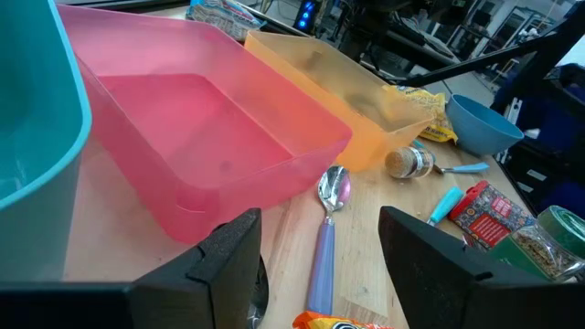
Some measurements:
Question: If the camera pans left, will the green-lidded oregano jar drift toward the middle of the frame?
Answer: no

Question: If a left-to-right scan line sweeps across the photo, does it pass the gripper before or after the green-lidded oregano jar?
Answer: before

